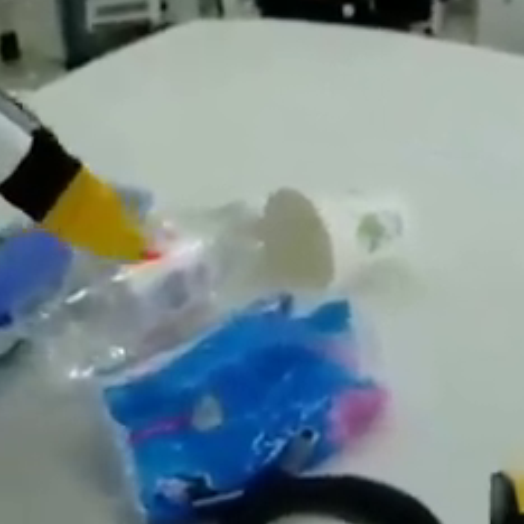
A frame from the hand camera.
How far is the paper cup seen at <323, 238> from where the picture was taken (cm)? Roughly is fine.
Roughly 25 centimetres from the viewpoint.
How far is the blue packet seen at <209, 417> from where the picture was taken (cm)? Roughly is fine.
Roughly 21 centimetres from the viewpoint.
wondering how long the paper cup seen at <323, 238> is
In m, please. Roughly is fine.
0.09 metres, roughly.
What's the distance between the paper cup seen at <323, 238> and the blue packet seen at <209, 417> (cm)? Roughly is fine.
It's about 11 centimetres.
